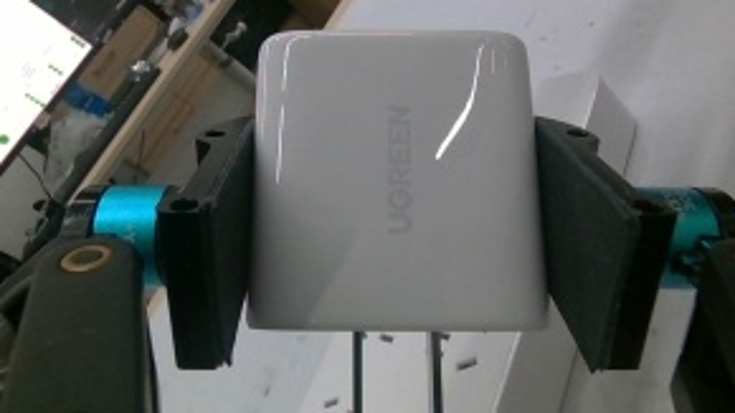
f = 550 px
The span of the glossy white plastic charger block from edge to edge is 4 cm.
The glossy white plastic charger block sits 7 cm from the camera.
